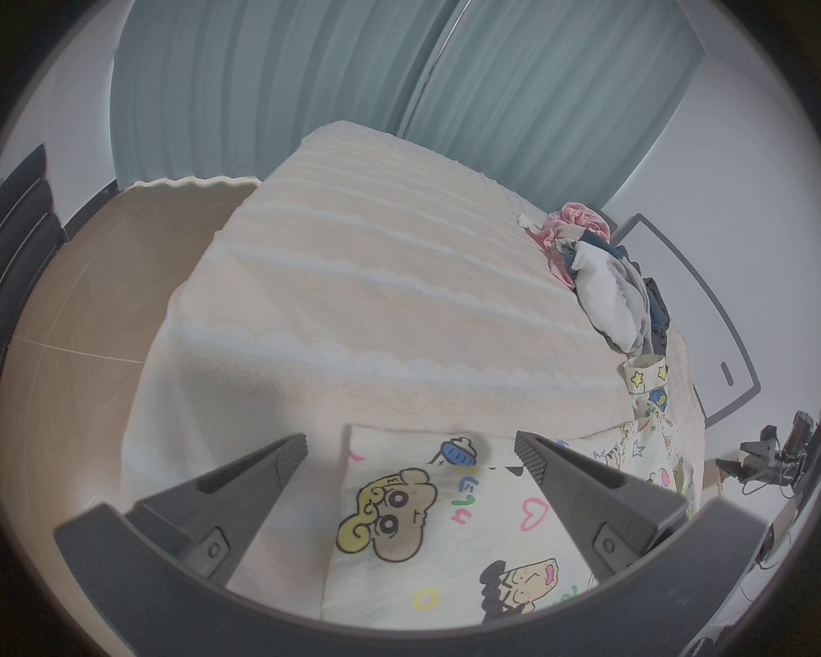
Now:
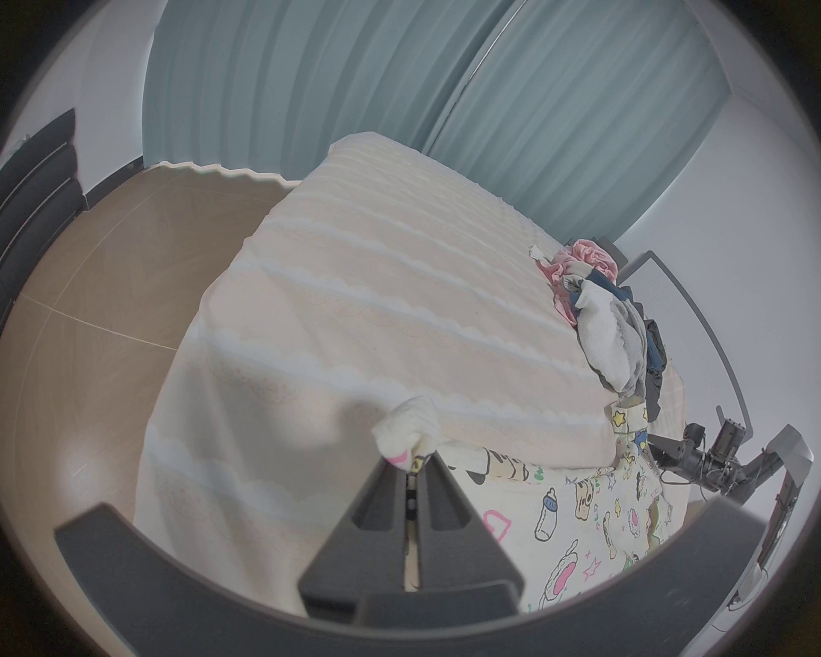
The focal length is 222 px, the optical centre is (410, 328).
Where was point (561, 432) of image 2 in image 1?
[576, 397]
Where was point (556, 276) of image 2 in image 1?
[547, 242]
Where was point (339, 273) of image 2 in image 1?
[315, 249]
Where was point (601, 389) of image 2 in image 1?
[608, 350]
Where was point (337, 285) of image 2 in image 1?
[313, 261]
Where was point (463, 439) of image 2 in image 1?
[472, 412]
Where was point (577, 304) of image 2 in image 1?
[574, 266]
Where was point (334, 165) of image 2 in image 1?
[305, 153]
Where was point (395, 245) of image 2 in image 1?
[375, 219]
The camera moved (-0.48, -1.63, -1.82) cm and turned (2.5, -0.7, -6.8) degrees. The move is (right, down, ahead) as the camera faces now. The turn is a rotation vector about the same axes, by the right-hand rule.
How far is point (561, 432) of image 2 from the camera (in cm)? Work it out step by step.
Match in image 1: (576, 397)
Lens distortion: too large to triangulate
Depth by eye ≈ 19.2 cm
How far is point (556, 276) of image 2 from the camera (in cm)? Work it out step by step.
Match in image 1: (547, 242)
Lens distortion: too large to triangulate
Depth by eye ≈ 45.2 cm
